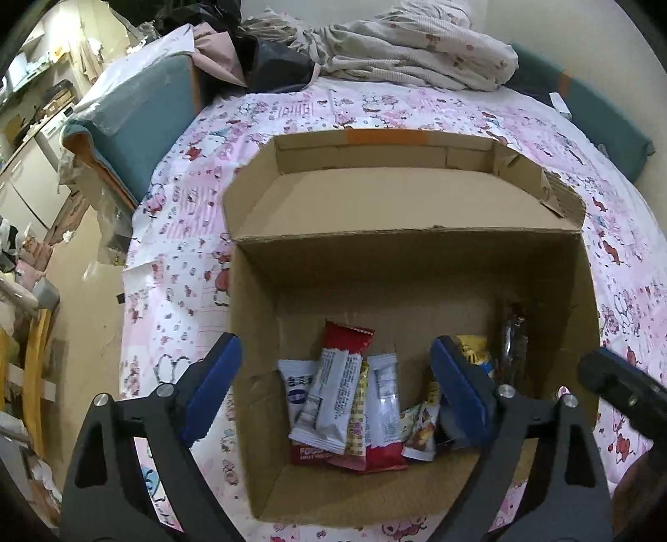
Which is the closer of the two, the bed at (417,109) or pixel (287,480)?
pixel (287,480)

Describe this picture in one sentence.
A gripper with blue pads reaches toward an open cardboard box holding several wrapped snack bars and other small packages.

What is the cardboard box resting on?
A bed with a patterned sheet

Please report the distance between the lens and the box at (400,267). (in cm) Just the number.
20.3

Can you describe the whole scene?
An open cardboard box with wrapped bars and small packages inside sits on a bed covered by a pink and white patterned sheet. Dark gripper arms with blue pads extend in from the bottom of the view. Bunched-up bedding lies at the far end, and a cluttered area with white cabinets is visible on the left.

